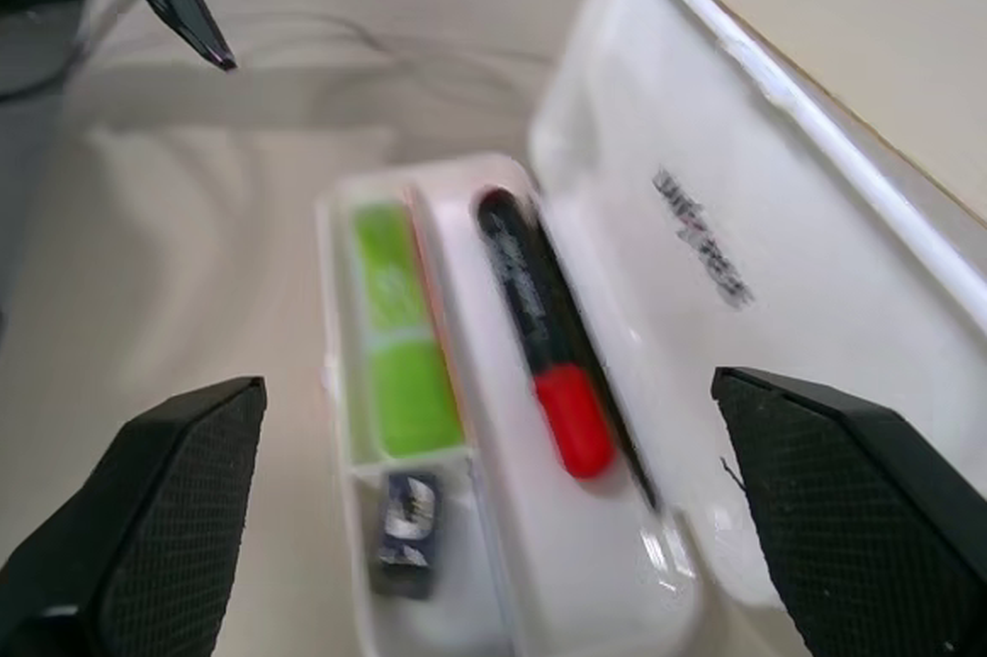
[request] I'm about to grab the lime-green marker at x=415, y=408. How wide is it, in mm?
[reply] 22 millimetres
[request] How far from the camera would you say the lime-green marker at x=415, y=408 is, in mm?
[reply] 199 millimetres
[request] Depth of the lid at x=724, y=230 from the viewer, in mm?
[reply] 166 millimetres
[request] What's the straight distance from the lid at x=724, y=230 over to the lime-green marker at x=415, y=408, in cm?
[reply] 9.7 centimetres
